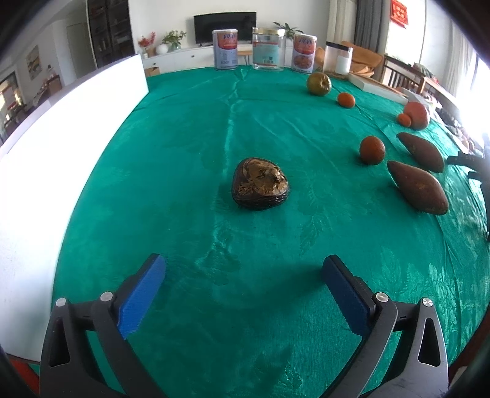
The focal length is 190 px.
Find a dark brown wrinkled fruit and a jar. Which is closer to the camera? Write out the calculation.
Dark brown wrinkled fruit: pixel (260, 187), depth ≈ 12.4 cm
Jar: pixel (268, 49), depth ≈ 35.7 cm
Depths: 12.4 < 35.7
Answer: dark brown wrinkled fruit
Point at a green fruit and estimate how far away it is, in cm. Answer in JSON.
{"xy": [319, 83], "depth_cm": 27.1}
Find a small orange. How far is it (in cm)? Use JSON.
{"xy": [346, 99], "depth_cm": 26.0}
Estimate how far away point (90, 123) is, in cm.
15.6
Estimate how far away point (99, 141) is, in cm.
18.3
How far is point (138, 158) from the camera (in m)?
0.180
